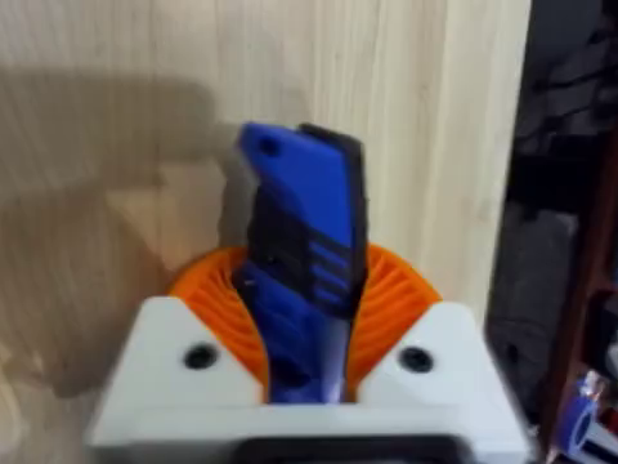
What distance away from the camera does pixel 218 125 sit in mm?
179

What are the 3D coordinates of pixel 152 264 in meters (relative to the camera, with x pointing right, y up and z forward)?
(-0.060, -0.013, 0.179)

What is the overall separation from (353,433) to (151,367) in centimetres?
5.5

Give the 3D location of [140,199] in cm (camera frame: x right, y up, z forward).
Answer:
(-6.1, 1.2, 16.8)

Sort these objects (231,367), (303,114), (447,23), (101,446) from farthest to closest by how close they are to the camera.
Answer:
(447,23) > (303,114) > (231,367) > (101,446)

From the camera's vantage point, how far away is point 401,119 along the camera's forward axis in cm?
24.7

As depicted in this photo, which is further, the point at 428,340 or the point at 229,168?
the point at 229,168

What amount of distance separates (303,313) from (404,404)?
66 mm

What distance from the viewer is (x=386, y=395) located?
0.386 ft

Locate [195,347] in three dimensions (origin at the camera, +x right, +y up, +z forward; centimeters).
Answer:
(-3.2, -3.2, 13.1)

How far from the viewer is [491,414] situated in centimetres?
11.3

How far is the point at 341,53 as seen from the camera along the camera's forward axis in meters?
0.208

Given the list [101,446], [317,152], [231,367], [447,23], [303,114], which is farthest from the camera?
[447,23]

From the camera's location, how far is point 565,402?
2.570 ft

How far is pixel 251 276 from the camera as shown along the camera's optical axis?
177 millimetres

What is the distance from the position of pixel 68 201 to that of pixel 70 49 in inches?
1.87

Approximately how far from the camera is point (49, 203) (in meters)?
0.148

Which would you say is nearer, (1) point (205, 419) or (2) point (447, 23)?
(1) point (205, 419)

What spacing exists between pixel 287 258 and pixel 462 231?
188 mm

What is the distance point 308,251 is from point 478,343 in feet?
0.209

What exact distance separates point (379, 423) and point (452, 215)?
222 millimetres

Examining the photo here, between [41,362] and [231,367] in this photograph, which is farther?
[41,362]

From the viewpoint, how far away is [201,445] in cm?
10.2
